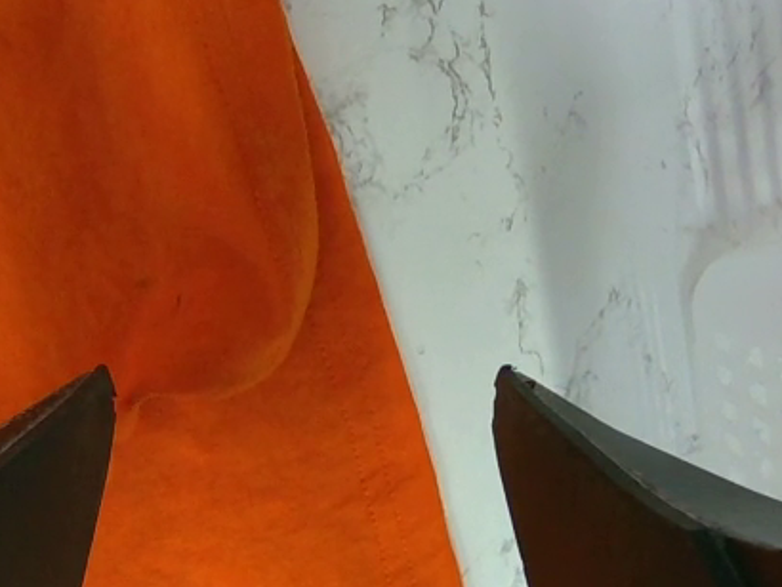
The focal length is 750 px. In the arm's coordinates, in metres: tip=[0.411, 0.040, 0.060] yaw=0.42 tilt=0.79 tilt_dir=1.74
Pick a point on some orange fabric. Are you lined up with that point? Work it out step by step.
Orange fabric: at (61, 170)
Spot straight below the gripper: (264, 355)
Error right in the picture ~ -0.047 m
Error up in the picture ~ 0.045 m
Picture right, in the arm's axes = (cos(yaw), sin(yaw)) = (cos(0.42), sin(0.42)) = (0.913, 0.408)
Picture up, in the arm's axes = (-sin(yaw), cos(yaw)) = (-0.408, 0.913)
Move = error right * picture right + error up * picture up = -0.047 * (0.913, 0.408) + 0.045 * (-0.408, 0.913) = (-0.061, 0.022) m
New position = tip + move = (0.411, 0.040) + (-0.061, 0.022) = (0.350, 0.062) m
Distance to move = sqrt((-0.061)**2 + 0.022**2) = 0.065 m
Lined up (within 0.02 m)? 0.065 >= 0.02, so no
